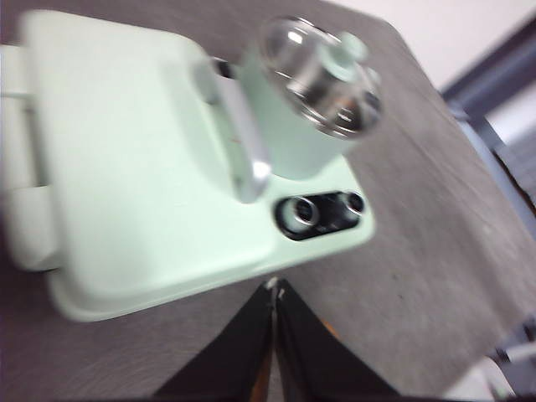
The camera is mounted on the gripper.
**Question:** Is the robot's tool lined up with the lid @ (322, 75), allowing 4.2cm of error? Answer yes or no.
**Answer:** no

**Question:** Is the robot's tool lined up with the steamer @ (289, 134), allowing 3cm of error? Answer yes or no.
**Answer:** yes

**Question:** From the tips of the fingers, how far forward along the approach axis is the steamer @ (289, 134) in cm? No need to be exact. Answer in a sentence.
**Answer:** The forward offset of the steamer @ (289, 134) from the gripper's fingertips along the gripper's pointing direction is 26cm.

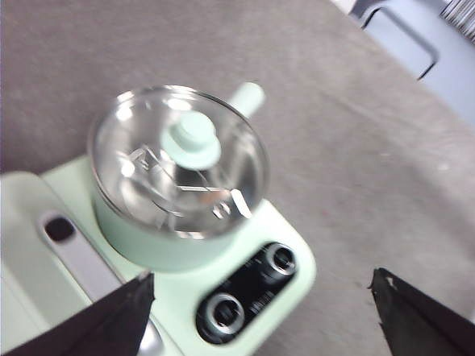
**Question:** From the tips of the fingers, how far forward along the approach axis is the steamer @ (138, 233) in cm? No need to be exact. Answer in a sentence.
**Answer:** The forward offset of the steamer @ (138, 233) from the gripper's fingertips along the gripper's pointing direction is 16cm.

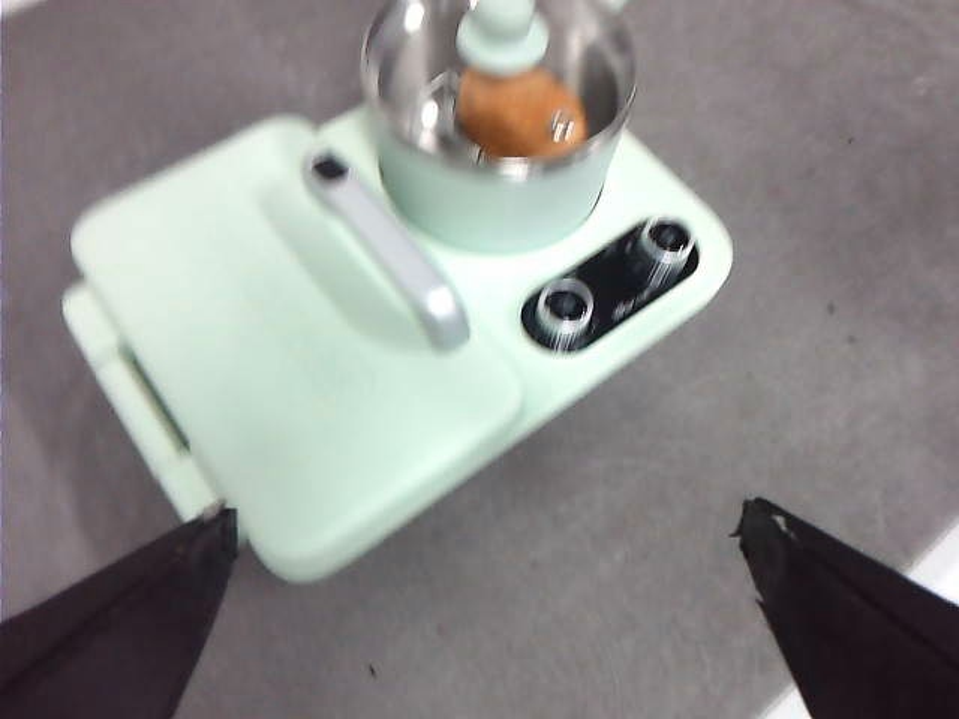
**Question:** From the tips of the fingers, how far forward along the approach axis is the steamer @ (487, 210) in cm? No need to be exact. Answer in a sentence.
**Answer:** The forward offset of the steamer from the gripper's fingertips along the gripper's pointing direction is 29cm.

